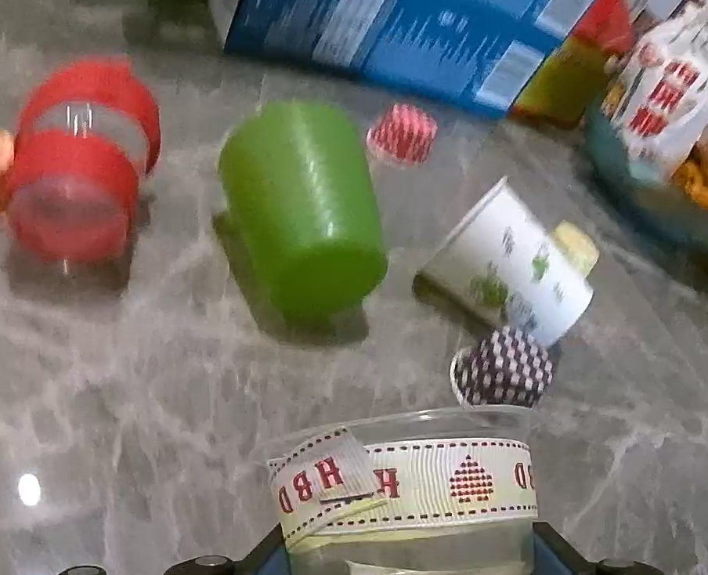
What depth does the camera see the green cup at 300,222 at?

About 9.3 in

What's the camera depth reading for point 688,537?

About 10.7 in

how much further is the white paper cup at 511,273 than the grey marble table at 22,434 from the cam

About 4.4 in

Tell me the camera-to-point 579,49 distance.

About 22.7 in

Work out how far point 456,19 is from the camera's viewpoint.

About 18.8 in

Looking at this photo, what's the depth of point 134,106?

About 9.0 in

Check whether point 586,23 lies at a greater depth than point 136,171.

Yes

